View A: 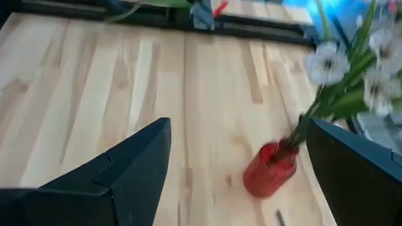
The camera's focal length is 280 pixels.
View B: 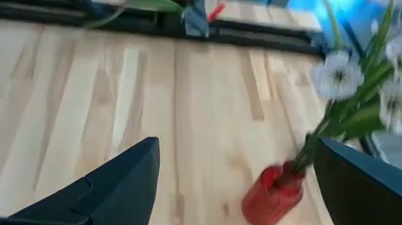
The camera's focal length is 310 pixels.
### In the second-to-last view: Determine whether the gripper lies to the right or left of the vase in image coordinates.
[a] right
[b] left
b

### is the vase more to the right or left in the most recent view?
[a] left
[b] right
b

